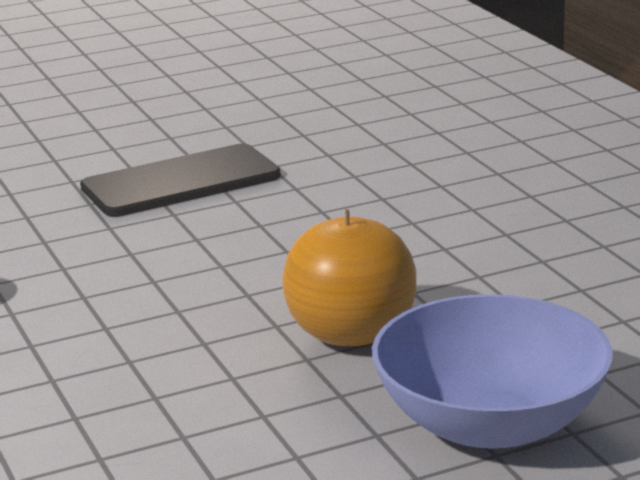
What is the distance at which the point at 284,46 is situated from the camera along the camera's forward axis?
1565mm

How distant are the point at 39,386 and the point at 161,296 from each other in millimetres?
131

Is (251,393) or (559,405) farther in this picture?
(251,393)

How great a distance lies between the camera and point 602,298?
1074 millimetres

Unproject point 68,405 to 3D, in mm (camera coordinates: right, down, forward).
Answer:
(-149, 98, 977)

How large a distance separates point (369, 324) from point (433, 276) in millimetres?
130

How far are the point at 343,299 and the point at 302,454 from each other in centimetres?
11.0

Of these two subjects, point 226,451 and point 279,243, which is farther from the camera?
point 279,243

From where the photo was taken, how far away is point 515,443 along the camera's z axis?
2.933ft

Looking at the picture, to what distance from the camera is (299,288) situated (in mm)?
998

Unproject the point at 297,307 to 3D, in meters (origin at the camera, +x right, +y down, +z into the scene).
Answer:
(-0.014, 0.041, 1.004)

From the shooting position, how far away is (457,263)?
1.129 meters

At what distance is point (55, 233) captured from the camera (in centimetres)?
120.0

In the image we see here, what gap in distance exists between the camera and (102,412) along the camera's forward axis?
0.968 m

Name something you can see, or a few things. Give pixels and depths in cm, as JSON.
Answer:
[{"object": "bowl", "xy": [492, 367], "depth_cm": 97.8}]

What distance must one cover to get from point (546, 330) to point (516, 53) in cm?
59.5

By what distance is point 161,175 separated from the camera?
1.269 m

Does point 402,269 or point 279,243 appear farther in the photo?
point 279,243
